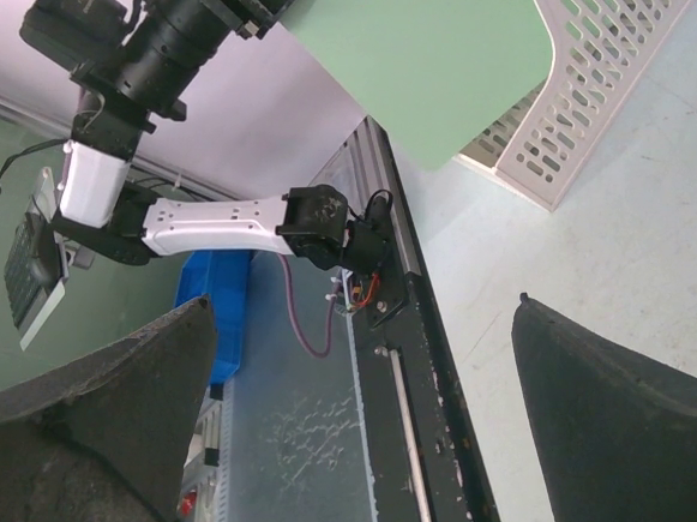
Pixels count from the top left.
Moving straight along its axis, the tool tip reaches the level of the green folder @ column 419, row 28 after 33.5 cm.
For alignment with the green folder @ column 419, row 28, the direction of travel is right.
